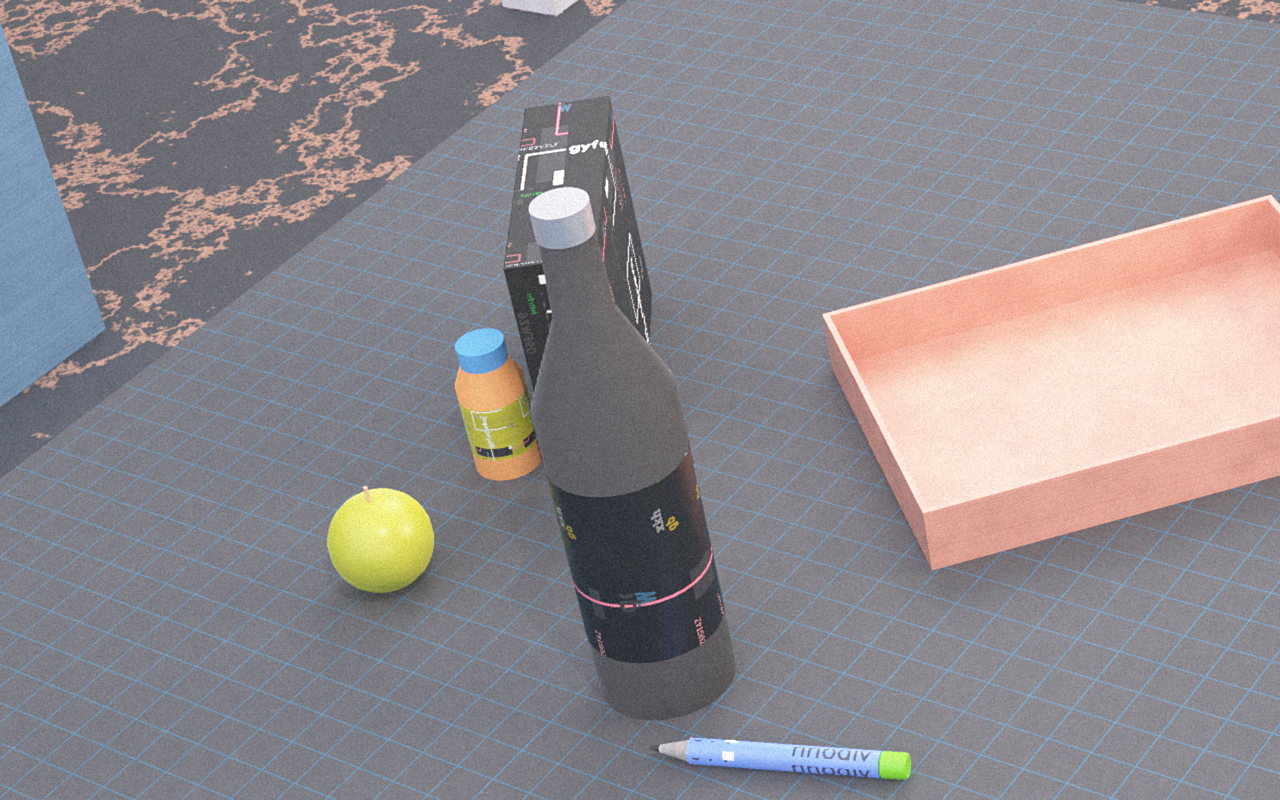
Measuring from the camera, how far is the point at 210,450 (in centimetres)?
179.8

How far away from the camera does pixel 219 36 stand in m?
4.286

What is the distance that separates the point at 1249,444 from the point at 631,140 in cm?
63.5

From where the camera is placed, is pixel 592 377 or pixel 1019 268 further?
pixel 1019 268

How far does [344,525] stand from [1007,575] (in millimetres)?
381

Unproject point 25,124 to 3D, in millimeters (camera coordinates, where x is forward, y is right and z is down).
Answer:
(3414, -753, -338)

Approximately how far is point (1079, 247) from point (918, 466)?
19.8 cm

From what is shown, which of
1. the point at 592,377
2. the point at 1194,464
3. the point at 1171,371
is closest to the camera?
the point at 592,377

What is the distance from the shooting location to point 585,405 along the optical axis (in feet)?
4.559

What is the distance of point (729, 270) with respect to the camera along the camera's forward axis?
73.40 inches

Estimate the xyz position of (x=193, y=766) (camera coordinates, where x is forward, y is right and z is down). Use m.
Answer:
(1.534, -0.246, 0.202)

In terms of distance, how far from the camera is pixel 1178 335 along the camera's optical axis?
1.698m

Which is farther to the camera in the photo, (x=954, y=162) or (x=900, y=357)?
(x=954, y=162)

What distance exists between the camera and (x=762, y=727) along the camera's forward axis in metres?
1.474

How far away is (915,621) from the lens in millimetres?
1523

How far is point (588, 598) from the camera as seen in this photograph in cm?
146.4

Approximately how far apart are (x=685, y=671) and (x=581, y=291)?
23.1cm
